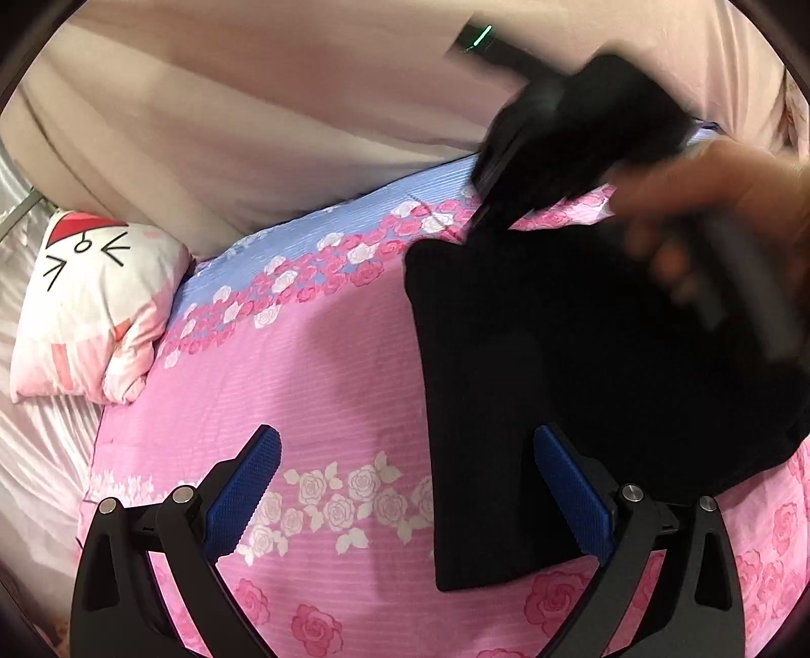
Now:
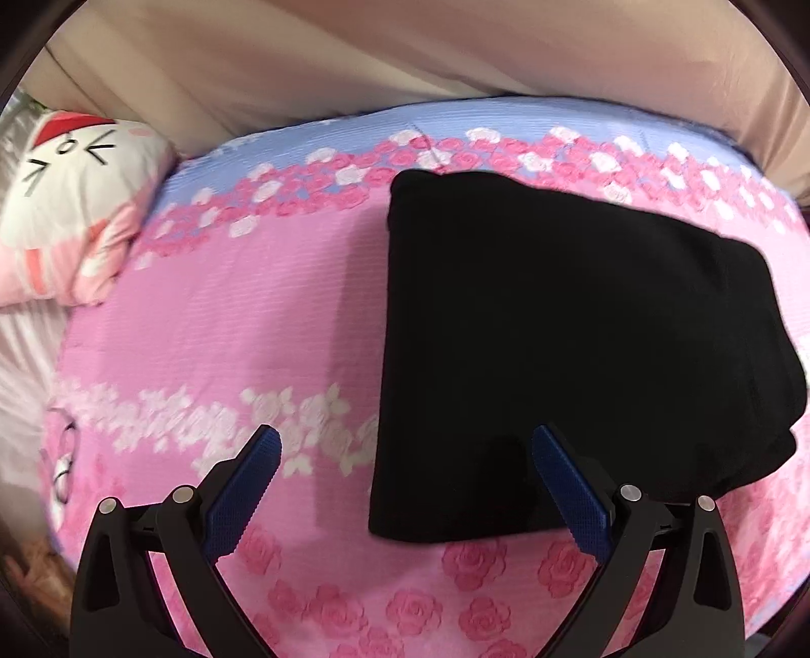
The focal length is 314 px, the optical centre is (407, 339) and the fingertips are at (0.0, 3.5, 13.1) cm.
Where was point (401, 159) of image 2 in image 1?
[406, 229]
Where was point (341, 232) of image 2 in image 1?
[363, 306]
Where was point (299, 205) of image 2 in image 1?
[318, 289]
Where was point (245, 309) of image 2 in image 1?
[279, 394]
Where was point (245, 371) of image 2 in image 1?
[286, 453]
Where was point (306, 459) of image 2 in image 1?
[360, 533]
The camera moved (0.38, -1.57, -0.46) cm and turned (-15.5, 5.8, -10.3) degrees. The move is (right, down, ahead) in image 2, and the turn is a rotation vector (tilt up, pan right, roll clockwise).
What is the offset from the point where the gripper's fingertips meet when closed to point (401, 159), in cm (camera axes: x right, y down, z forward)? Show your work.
Match in image 1: (406, 229)
Lens distortion: too large to triangulate
Estimated depth ≈ 28.3 cm
Right of the camera ≈ -0.6 cm
Down from the camera ≈ -18.4 cm
Offset = (right, down, depth) - fingertips = (-0.6, -18.4, 28.3) - (0.0, 3.5, 13.1) = (-0.6, -21.9, 15.2) cm
Would closing now pinch that exact spot? no
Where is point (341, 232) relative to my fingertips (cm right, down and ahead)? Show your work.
Match in image 1: (363, 306)
Lens distortion: too large to triangulate
Estimated depth ≈ 24.9 cm
Right of the camera ≈ -5.5 cm
Down from the camera ≈ -9.1 cm
Offset = (right, down, depth) - fingertips = (-5.5, -9.1, 24.9) - (0.0, 3.5, 13.1) = (-5.5, -12.6, 11.8) cm
Would closing now pinch that exact spot? no
